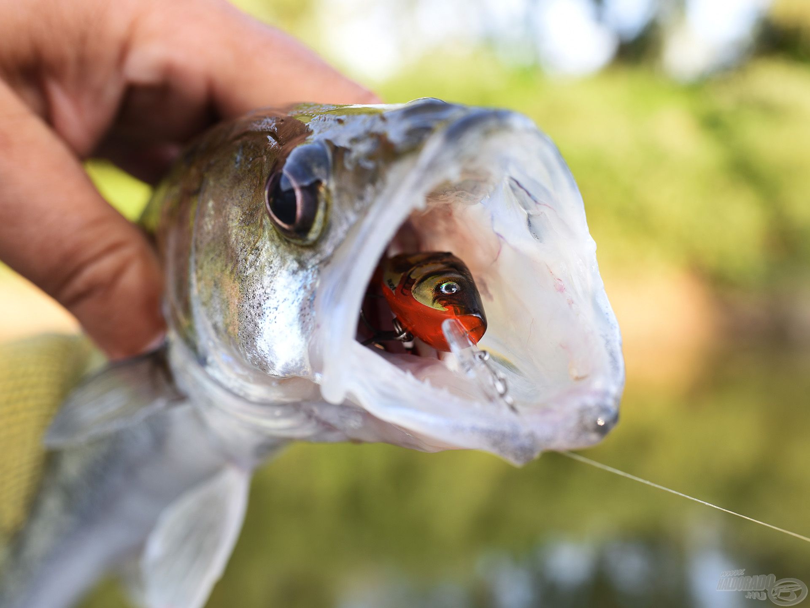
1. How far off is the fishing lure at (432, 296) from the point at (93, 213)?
9.3 cm
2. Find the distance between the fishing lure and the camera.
13.5 cm
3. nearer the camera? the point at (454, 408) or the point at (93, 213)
The point at (454, 408)
